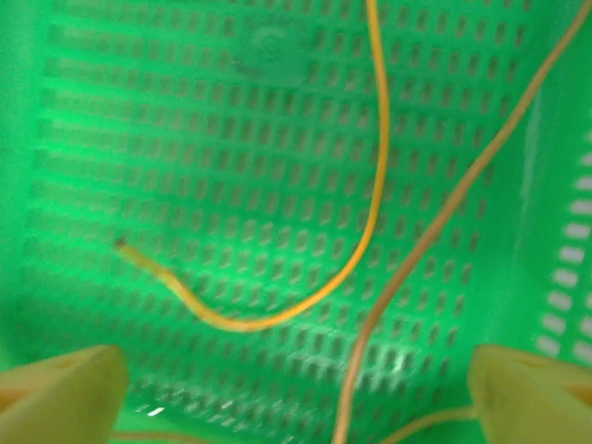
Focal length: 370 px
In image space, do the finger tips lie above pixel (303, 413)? yes
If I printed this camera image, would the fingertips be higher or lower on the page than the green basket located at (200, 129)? lower
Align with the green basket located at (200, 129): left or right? left
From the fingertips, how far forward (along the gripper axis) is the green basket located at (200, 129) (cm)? 7 cm
